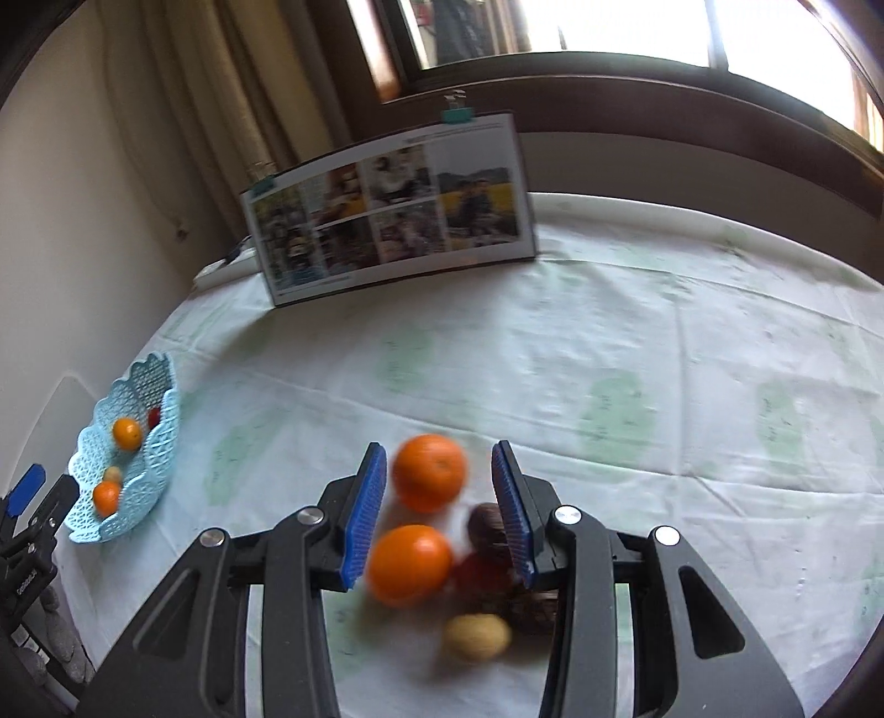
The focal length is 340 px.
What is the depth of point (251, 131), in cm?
52.6
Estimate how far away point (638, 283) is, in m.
0.24
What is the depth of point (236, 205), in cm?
70.9
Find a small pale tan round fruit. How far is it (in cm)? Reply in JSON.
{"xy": [477, 637], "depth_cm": 10.2}
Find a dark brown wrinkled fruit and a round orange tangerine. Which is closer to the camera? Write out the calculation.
Dark brown wrinkled fruit: pixel (487, 526), depth ≈ 12.4 cm
Round orange tangerine: pixel (430, 471), depth ≈ 15.1 cm
Depths: 12.4 < 15.1
Closer: dark brown wrinkled fruit
